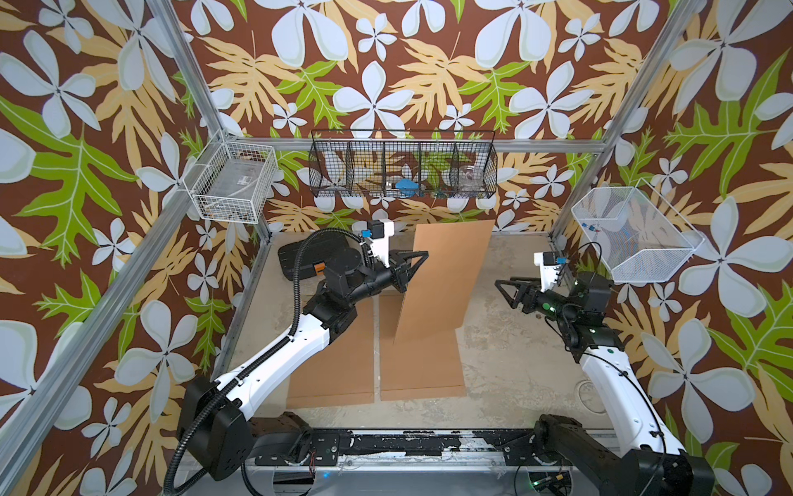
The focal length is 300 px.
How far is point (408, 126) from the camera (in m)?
0.922
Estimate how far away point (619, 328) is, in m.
0.917
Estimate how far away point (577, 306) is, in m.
0.599
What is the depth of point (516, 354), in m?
0.943
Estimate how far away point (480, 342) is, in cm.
94.7
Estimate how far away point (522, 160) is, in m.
1.012
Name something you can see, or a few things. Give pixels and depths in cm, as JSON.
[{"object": "white mesh basket", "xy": [629, 226], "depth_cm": 87.1}, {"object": "white wire basket", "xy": [247, 176], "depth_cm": 88.7}, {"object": "black wire basket", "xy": [411, 164], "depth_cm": 101.1}, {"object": "blue object in basket", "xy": [407, 188], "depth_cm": 95.8}]
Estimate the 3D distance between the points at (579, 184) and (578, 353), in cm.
73.8
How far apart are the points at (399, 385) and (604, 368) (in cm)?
51.9
